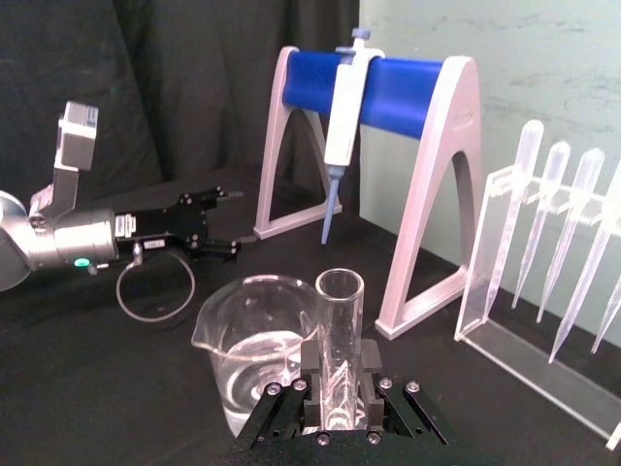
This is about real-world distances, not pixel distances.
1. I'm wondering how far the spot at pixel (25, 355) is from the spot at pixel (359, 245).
Roughly 44.2 cm.
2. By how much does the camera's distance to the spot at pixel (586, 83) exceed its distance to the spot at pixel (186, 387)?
Around 21.0 cm deeper.
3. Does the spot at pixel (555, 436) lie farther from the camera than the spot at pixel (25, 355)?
No.
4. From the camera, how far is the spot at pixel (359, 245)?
I'd say 59.2 cm.
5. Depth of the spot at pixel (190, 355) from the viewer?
40.8 cm or so.
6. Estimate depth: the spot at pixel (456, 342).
It's 41.2 cm away.
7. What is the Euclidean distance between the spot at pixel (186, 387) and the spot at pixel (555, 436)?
Around 33.1 cm.
